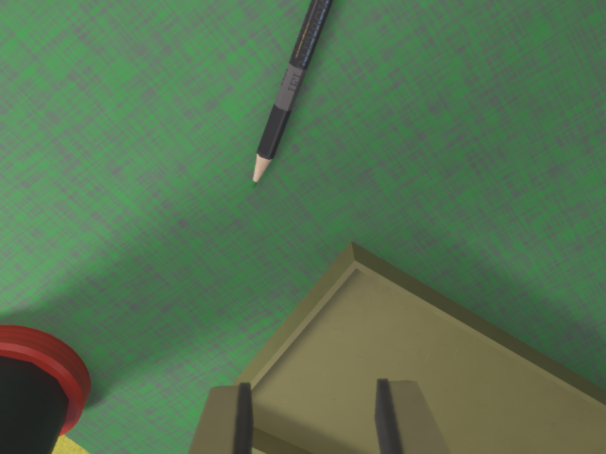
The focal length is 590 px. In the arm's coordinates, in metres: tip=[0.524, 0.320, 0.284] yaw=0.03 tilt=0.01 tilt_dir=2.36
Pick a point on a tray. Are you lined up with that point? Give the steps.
Tray: at (421, 349)
Going straight down, the gripper lands at: (300, 108)
Offset right in the picture ≈ 0.076 m
Offset up in the picture ≈ -0.166 m
Picture right, in the arm's axes = (cos(yaw), sin(yaw)) = (cos(0.03), sin(0.03)) = (1.000, 0.030)
Picture up, in the arm's axes = (-sin(yaw), cos(yaw)) = (-0.030, 1.000)
Move = offset right × picture right + offset up × picture up = 0.076 × (1.000, 0.030) + (-0.166) × (-0.030, 1.000) = (0.081, -0.164) m
New position = tip + move = (0.524, 0.320) + (0.081, -0.164) = (0.605, 0.156) m
Distance to move = √(0.081² + (-0.164)²) = 0.183 m
Lined up (within 0.02 m)? 0.183 ≥ 0.02, so no
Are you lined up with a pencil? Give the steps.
Pencil: at (291, 84)
Going straight down, the gripper lands at: (300, 108)
Offset right in the picture ≈ -0.005 m
Offset up in the picture ≈ 0.015 m
Picture right, in the arm's axes = (cos(yaw), sin(yaw)) = (cos(0.03), sin(0.03)) = (1.000, 0.030)
Picture up, in the arm's axes = (-sin(yaw), cos(yaw)) = (-0.030, 1.000)
Move = offset right × picture right + offset up × picture up = -0.005 × (1.000, 0.030) + 0.015 × (-0.030, 1.000) = (-0.005, 0.015) m
New position = tip + move = (0.524, 0.320) + (-0.005, 0.015) = (0.519, 0.335) m
Distance to move = √((-0.005)² + 0.015²) = 0.016 m
Lined up (within 0.02 m)? 0.016 < 0.02, so yes
